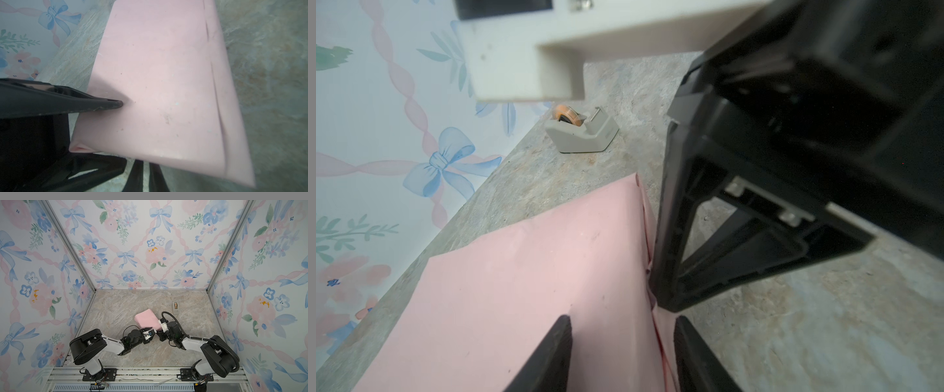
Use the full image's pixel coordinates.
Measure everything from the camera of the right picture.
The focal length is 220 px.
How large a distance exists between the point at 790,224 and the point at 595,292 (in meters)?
0.081

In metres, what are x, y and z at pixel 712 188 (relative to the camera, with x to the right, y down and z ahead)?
(0.028, -0.004, 0.071)

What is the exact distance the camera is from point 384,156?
393 mm

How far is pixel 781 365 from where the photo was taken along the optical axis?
0.389 feet

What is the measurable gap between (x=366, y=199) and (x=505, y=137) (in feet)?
0.863

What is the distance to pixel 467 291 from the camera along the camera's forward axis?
0.151 m

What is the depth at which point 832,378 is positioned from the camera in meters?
0.108

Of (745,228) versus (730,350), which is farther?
(730,350)

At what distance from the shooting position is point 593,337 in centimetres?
8.8

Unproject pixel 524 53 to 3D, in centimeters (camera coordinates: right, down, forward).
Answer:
(-2.6, -3.7, 5.8)

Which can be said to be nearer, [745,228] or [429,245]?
[745,228]

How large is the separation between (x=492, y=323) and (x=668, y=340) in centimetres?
9.9

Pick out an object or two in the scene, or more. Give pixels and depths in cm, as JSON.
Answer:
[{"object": "small beige tape dispenser", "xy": [584, 131], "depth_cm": 32.4}]

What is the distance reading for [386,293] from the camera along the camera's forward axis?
0.388 metres

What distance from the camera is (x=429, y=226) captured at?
1.468 ft

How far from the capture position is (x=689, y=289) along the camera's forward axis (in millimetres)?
104

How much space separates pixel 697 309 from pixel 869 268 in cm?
9.9
